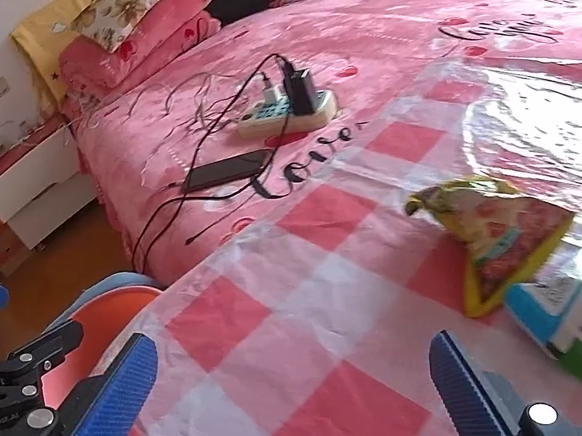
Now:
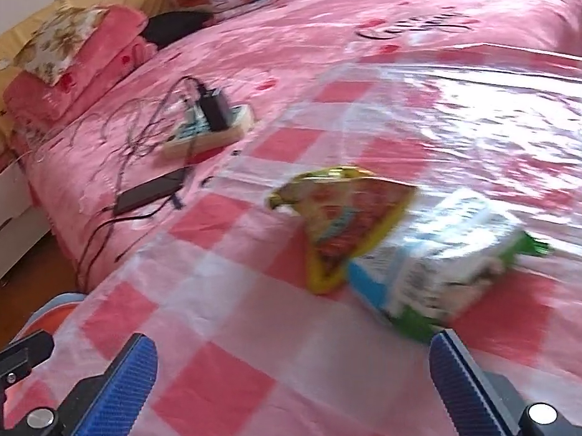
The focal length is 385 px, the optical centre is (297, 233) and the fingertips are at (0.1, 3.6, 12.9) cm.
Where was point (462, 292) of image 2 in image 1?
out of view
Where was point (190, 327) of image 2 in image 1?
[318, 341]
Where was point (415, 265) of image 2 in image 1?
out of view
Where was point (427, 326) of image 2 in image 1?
out of view
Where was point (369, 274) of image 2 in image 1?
[541, 304]
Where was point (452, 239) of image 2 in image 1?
out of view
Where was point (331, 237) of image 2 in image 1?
[494, 257]
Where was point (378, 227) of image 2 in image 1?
[537, 250]
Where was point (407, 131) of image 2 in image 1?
[533, 145]
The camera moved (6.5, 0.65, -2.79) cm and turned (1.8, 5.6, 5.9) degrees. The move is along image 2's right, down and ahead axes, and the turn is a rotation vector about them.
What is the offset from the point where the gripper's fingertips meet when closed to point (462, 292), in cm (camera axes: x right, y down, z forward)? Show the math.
Same point in image 1: out of view, so can't triangulate
Depth ≈ 16.7 cm
Right of the camera ≈ 7.7 cm
Down from the camera ≈ 2.7 cm
Offset = (right, down, depth) - fingertips = (7.7, 2.7, 16.7) - (0.1, 3.6, 12.9) = (7.6, -0.9, 3.8) cm
Is that point where the fingertips would close? no
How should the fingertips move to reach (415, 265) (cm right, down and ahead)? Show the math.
Same point in image 1: out of view, so can't triangulate
Depth ≈ 16.7 cm
Right of the camera ≈ 5.3 cm
Down from the camera ≈ 1.4 cm
Offset = (right, down, depth) - fingertips = (5.3, 1.4, 16.7) - (0.1, 3.6, 12.9) = (5.2, -2.2, 3.8) cm
Is that point where the fingertips would close? no
